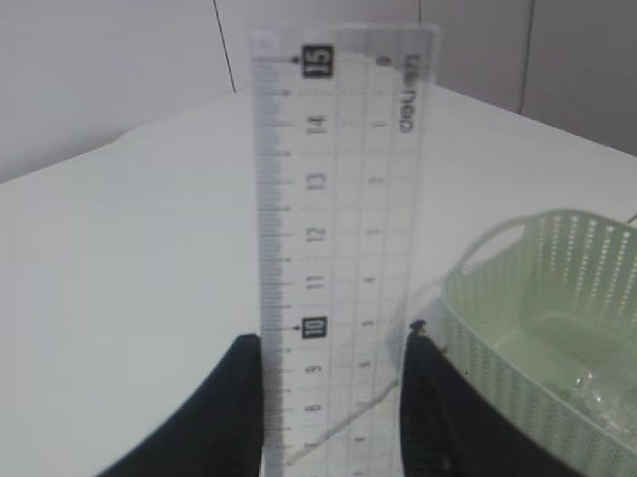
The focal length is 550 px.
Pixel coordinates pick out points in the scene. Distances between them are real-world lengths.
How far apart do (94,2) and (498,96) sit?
89.6cm

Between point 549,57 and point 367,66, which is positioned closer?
point 367,66

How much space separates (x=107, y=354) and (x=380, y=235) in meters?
0.418

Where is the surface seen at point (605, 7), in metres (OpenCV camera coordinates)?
(0.541, -0.437, 1.034)

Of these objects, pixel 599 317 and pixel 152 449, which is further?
pixel 599 317

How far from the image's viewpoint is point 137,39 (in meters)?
0.763

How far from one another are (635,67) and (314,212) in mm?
1149

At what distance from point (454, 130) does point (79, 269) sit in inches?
18.31

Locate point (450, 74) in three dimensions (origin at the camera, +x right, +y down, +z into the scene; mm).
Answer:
(275, -344, 1143)

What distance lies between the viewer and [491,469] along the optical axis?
0.071 m

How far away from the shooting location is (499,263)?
0.395m

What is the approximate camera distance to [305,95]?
0.313 feet

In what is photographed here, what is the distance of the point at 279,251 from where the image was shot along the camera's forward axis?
10.5cm

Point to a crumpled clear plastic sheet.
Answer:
(606, 399)

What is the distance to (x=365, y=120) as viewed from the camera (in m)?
0.098

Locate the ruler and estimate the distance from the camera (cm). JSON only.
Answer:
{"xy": [340, 226], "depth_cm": 10.5}

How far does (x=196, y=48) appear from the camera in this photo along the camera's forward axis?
0.814m

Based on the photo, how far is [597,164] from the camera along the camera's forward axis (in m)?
0.598
